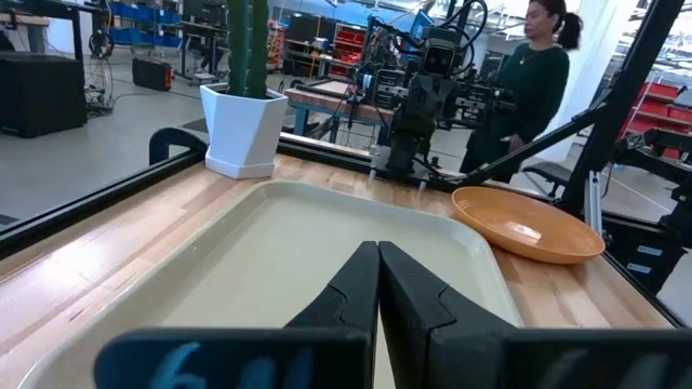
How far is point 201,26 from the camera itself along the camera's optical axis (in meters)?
4.829

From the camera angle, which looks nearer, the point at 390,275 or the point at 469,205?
the point at 390,275

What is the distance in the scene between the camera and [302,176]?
26.43 inches

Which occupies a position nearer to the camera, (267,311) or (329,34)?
(267,311)

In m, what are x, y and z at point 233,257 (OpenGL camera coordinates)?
(-0.130, -0.068, -0.394)

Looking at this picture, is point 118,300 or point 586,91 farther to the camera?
point 586,91

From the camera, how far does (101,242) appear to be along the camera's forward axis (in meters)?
0.375

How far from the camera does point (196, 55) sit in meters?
5.402

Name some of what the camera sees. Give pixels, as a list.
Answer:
- person [535,80]

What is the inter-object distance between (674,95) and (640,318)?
16.939 ft

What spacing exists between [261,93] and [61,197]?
85.25 inches

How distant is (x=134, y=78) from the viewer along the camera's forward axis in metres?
4.973

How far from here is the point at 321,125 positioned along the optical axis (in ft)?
7.222

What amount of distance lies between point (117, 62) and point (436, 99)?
252.19 inches

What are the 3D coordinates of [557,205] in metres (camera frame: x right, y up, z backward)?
(0.431, -0.017, -0.718)

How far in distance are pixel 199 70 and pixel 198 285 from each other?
19.653 feet

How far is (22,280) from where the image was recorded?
308 mm

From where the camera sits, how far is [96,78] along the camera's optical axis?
4171 mm
